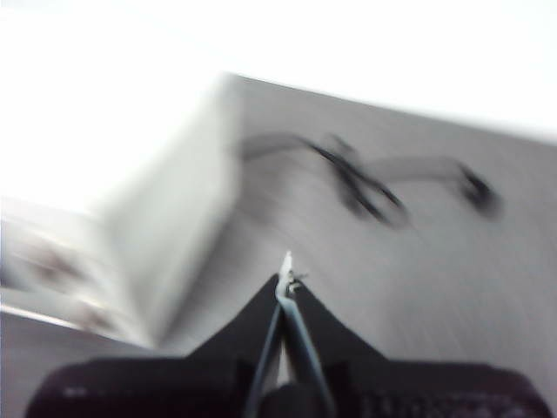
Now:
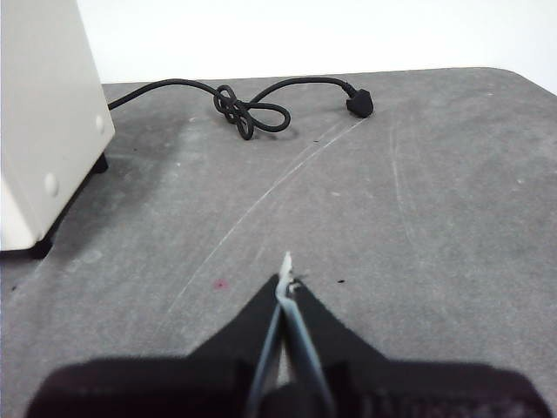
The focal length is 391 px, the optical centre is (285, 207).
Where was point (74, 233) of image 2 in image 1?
[186, 311]
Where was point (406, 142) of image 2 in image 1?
[521, 275]
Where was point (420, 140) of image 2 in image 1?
[538, 278]
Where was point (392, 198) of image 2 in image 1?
hidden
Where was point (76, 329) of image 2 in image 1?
out of view
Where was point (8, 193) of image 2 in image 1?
[145, 323]
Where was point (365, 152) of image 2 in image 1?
[474, 278]
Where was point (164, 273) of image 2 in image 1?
hidden
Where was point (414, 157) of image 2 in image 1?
[524, 305]
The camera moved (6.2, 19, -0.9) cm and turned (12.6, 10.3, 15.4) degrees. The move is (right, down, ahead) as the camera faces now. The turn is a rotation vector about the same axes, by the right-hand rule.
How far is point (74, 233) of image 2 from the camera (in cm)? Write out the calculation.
Same point in image 1: (186, 311)
Lens distortion: small
Corrected for the turn = (186, 311) rotated by (-12.6, -10.3, -15.4) degrees = (143, 458)
Disparity in y = 458 − 233 = 225 px
Pixels from centre = 458 − 207 = 251 px
Depth = (focal length × move down − pixels from centre × move ahead) / disparity = (391 × 19 − 251 × (-0.9)) / 225 = (7429 − (-225.9)) / 225 = 7654.9 / 225 = 34.0 cm
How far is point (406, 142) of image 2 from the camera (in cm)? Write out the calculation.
Same point in image 1: (521, 275)
Lens distortion: small
Corrected for the turn = (521, 275) rotated by (-12.6, -10.3, -15.4) degrees = (462, 302)
Disparity in y = 302 − 142 = 160 px
Pixels from centre = 302 − 207 = 95 px
Depth = (focal length × move down − pixels from centre × move ahead) / disparity = (391 × 19 − 95 × (-0.9)) / 160 = (7429 − (-85.5)) / 160 = 7514.5 / 160 = 47.0 cm
